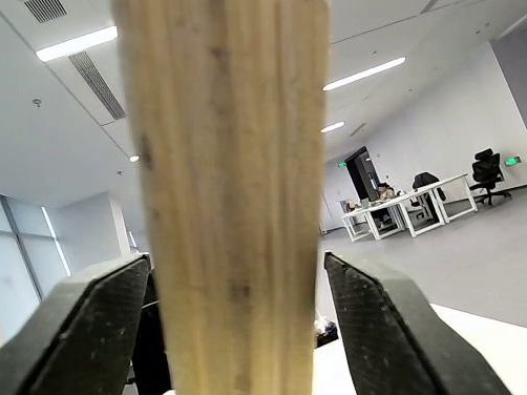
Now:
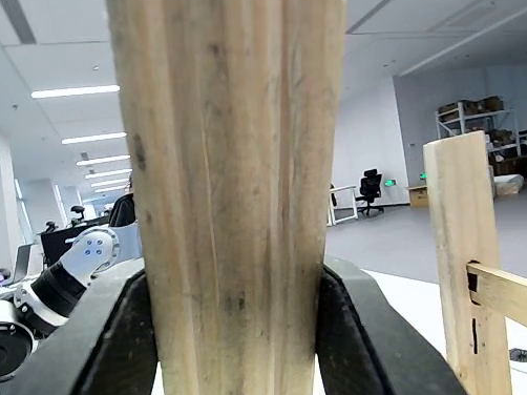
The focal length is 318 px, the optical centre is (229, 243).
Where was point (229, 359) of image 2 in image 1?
moved
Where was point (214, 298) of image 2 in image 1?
moved
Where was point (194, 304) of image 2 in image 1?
moved
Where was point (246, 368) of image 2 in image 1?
moved
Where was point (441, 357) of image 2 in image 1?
on the gripper
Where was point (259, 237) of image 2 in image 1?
moved
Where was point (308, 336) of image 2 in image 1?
on the gripper
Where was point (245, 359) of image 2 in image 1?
moved
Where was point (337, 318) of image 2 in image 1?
on the gripper
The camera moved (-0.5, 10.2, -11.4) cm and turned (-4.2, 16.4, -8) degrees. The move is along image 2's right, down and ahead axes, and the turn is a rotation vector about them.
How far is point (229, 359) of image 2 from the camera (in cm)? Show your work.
In image 1: it moved, so can't triangulate
Depth by eye ≈ 8.1 cm
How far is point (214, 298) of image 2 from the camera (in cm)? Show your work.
In image 1: it moved, so can't triangulate
Depth by eye ≈ 7.5 cm
